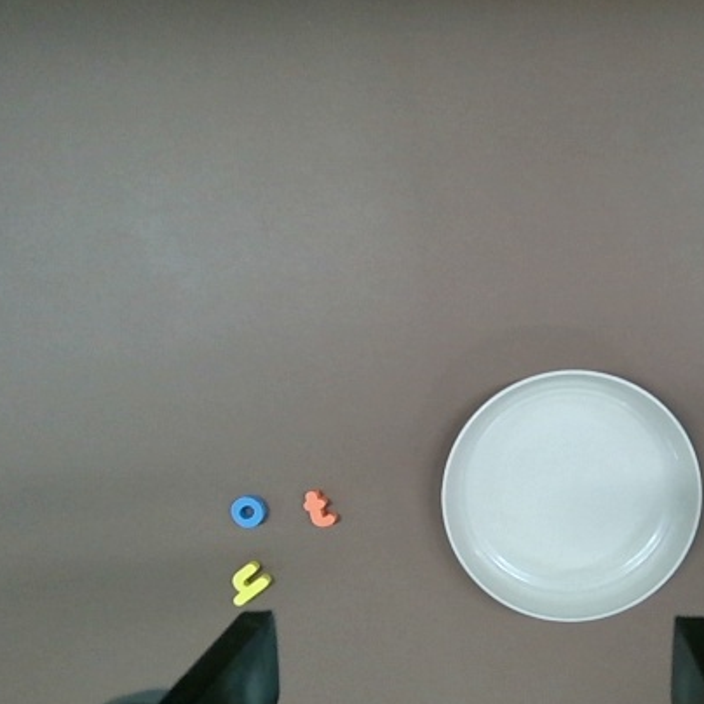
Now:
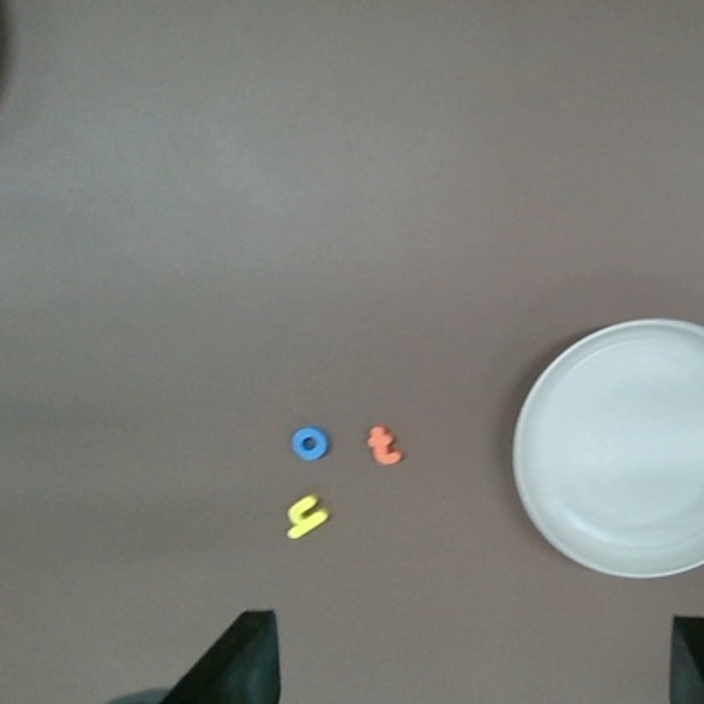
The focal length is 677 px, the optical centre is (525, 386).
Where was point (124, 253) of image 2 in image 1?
[60, 343]
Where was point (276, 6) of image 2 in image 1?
[188, 106]
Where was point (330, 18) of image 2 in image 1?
[238, 113]
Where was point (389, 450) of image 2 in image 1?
[324, 513]
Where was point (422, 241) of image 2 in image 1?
[340, 312]
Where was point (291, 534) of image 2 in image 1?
[236, 601]
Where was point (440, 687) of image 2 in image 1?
out of view
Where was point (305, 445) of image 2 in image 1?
[243, 513]
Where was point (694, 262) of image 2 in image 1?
[601, 312]
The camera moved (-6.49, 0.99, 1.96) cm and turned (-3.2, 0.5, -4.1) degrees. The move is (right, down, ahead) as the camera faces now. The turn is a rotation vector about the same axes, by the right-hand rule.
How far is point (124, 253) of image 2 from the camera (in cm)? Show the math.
In image 1: (60, 343)
Lens distortion: small
Corrected for the turn = (60, 343) rotated by (3.2, -0.5, 4.1) degrees = (54, 271)
Shift in x = 54 - 124 = -70 px
Pixels from centre = 54 - 525 = -471 px
Depth = (focal length · move right - pixels from centre · move ahead) / shift = (677 · (-6.49) - (-471) · 1.96) / (-70) = (-4393.73 - (-923.16)) / (-70) = -3470.57 / (-70) = 49.6 cm
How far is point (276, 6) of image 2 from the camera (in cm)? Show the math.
In image 1: (188, 106)
Lens distortion: small
Corrected for the turn = (188, 106) rotated by (3.2, -0.5, 4.1) degrees = (195, 35)
Shift in x = 195 - 276 = -81 px
Pixels from centre = 195 - 525 = -330 px
Depth = (focal length · move right - pixels from centre · move ahead) / shift = (677 · (-6.49) - (-330) · 1.96) / (-81) = (-4393.73 - (-646.8)) / (-81) = -3746.93 / (-81) = 46.3 cm
